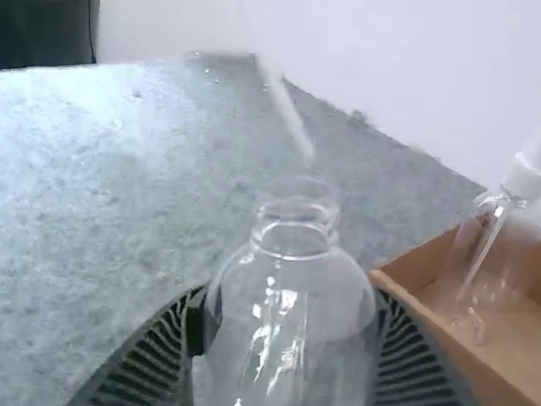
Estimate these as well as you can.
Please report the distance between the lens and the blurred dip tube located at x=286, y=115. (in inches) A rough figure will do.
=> 23 in
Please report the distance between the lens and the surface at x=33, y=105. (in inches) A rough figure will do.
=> 20 in
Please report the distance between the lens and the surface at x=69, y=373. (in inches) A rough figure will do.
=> 9 in
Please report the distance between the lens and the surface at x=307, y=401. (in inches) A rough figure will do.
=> 4 in
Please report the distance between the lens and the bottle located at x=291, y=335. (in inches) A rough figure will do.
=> 4 in
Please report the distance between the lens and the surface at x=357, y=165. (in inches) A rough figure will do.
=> 20 in
